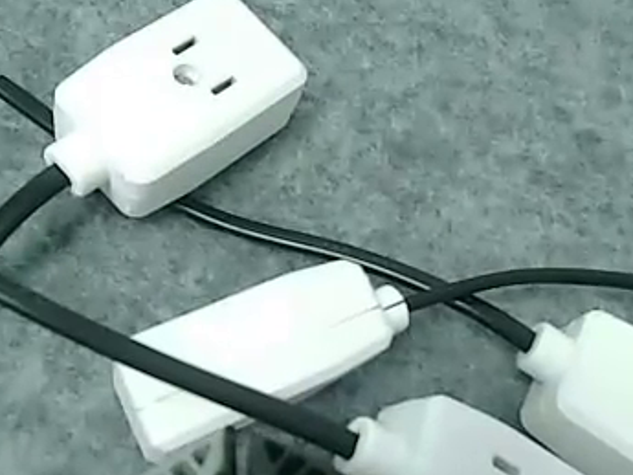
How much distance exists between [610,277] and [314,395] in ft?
0.27

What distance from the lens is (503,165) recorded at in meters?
0.22

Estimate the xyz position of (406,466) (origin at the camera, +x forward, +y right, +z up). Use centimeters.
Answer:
(14.4, 1.6, -4.0)

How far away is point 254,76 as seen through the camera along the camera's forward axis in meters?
0.17

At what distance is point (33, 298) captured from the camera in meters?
0.13

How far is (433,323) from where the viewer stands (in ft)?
0.61

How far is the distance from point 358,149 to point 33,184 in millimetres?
82

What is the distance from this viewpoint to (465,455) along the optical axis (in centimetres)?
14.8

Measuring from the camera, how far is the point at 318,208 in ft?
0.65

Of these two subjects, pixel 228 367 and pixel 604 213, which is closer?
pixel 228 367

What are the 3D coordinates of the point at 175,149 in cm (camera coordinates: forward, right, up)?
(16.3, -2.7, 1.7)

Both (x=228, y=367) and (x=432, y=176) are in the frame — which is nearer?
(x=228, y=367)

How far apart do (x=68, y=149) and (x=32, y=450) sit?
2.26 inches

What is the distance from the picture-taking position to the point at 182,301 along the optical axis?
174 millimetres

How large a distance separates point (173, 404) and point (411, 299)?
5.8 cm

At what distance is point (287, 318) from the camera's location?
0.16 m

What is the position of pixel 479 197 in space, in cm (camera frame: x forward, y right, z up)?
(21.4, 4.2, 1.0)

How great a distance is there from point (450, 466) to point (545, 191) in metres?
0.10

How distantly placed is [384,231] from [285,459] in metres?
0.09

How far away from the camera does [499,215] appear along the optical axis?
0.21 meters

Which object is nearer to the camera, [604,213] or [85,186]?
[85,186]
